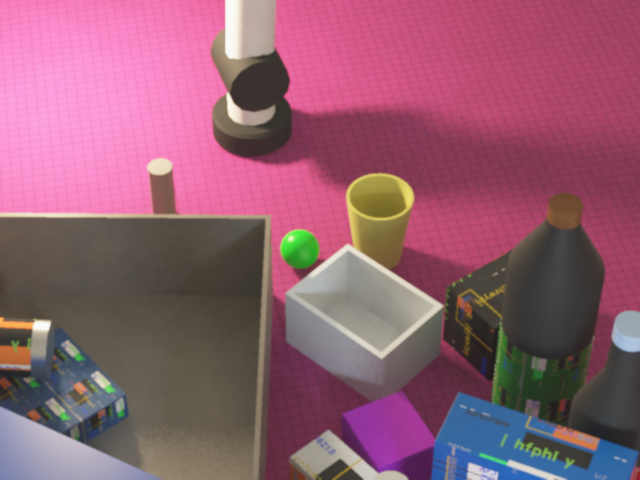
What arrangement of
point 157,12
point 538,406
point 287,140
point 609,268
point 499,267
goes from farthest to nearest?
point 157,12
point 287,140
point 609,268
point 499,267
point 538,406

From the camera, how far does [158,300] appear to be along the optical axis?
68.33 inches

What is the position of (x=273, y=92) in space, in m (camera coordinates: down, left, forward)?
(-0.170, 0.054, 1.849)

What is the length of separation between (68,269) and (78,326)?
6.2cm

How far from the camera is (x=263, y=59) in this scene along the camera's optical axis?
1815 millimetres

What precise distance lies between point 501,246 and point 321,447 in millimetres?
406

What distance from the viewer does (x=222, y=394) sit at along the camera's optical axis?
5.390 feet

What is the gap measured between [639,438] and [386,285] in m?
0.388

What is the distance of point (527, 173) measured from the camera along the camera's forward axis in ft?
6.178

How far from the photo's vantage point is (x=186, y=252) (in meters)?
1.695

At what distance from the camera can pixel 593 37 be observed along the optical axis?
206.6cm

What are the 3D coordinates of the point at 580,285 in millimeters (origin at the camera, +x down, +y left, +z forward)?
(40, -231, 1420)

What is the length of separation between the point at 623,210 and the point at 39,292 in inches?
26.27

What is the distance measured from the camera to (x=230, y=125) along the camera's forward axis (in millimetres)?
1890

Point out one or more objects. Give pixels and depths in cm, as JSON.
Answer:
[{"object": "box", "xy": [390, 437], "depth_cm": 154.4}, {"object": "cup", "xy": [379, 216], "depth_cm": 178.2}]

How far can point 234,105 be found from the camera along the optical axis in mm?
1878

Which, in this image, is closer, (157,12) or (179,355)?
(179,355)

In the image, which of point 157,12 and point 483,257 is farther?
point 157,12
